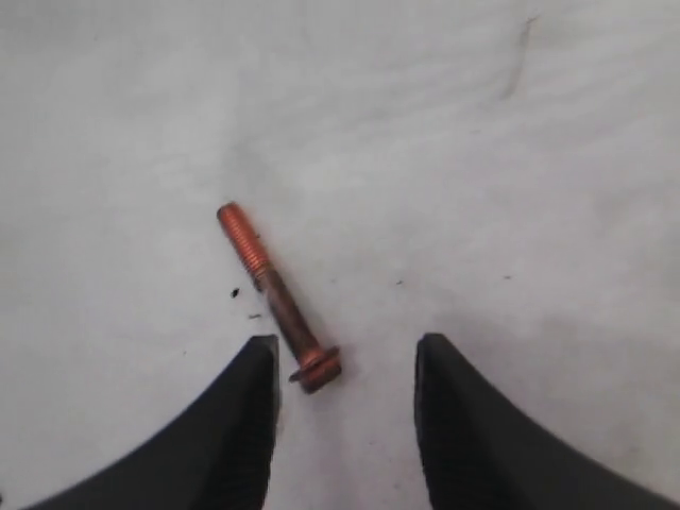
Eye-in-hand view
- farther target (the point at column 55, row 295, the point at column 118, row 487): the point at column 55, row 295
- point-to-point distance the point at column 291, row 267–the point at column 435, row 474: 9.6 cm
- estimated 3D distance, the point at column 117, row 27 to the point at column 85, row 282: 10.0 cm
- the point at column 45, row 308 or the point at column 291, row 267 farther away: the point at column 45, row 308
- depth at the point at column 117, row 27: 19.4 cm
